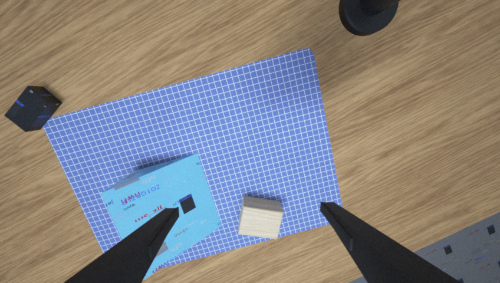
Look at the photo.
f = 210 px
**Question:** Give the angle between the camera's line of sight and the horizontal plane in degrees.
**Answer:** 78

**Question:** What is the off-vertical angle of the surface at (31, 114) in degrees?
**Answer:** 90

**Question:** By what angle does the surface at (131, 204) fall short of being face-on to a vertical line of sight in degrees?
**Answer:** 37

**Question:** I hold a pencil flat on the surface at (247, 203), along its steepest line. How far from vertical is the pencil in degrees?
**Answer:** 0

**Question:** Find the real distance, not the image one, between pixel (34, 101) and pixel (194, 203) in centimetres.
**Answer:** 31

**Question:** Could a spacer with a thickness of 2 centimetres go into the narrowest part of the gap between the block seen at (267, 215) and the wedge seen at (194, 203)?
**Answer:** yes

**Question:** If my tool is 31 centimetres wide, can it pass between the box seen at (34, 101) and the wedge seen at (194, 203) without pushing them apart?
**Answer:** no

